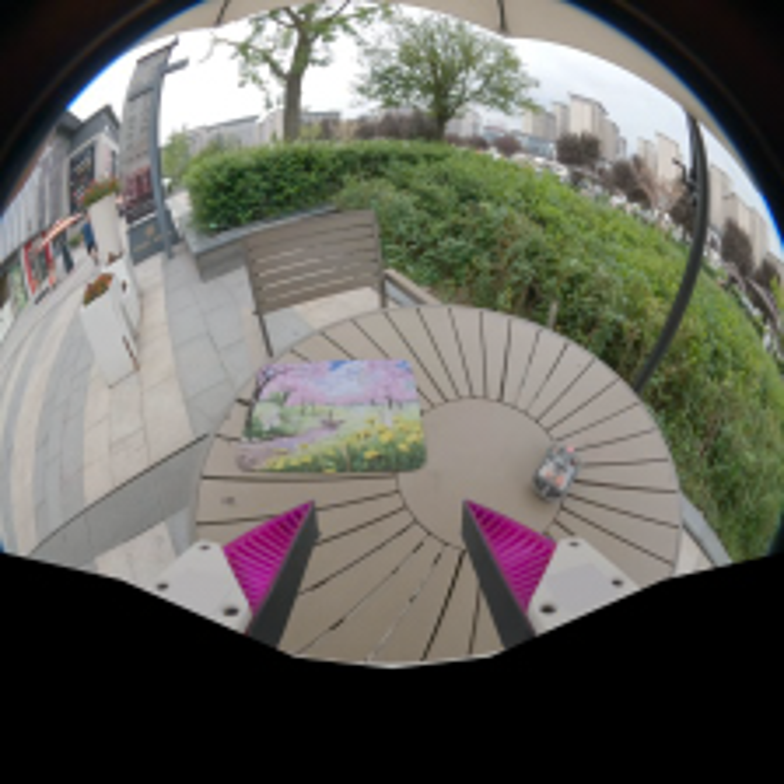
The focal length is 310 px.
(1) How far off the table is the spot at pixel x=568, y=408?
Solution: 0 millimetres
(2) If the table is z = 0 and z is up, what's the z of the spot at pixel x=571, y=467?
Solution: 26 millimetres
